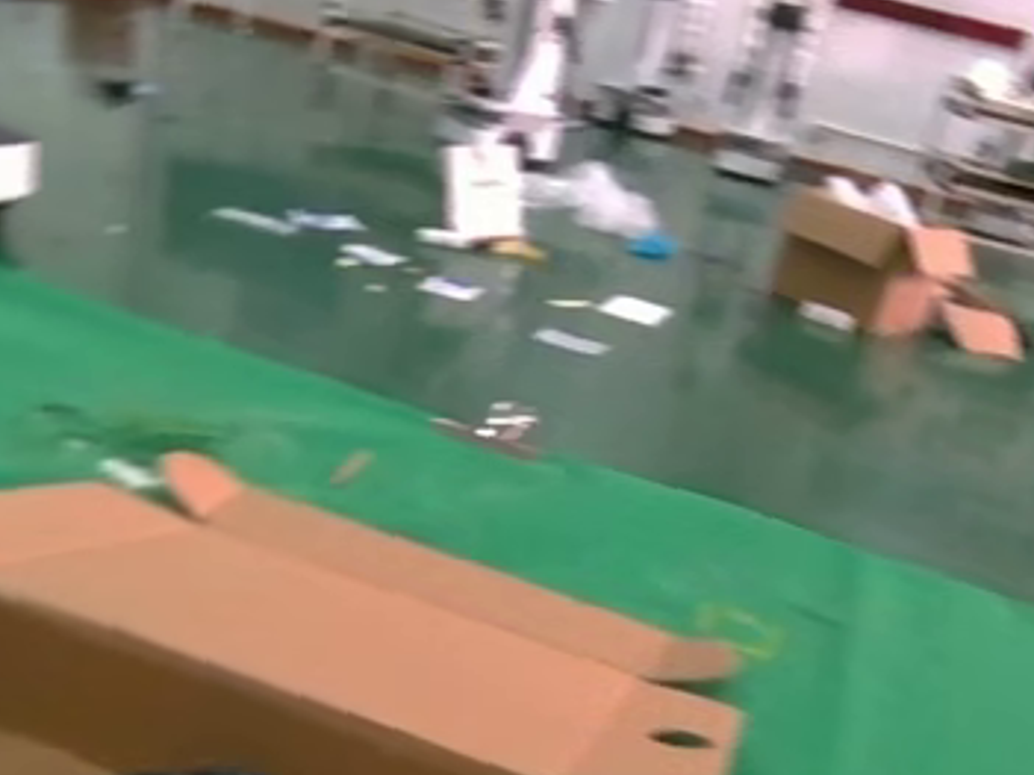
Query: Starting from the middle of the photo, should the arm slide left or right to avoid the box at (882, 269)?
Result: left
Query: If a spotlight crossed the photo starting at the right edge, would it light the box at (882, 269) after or before lighting the centre?
Result: before
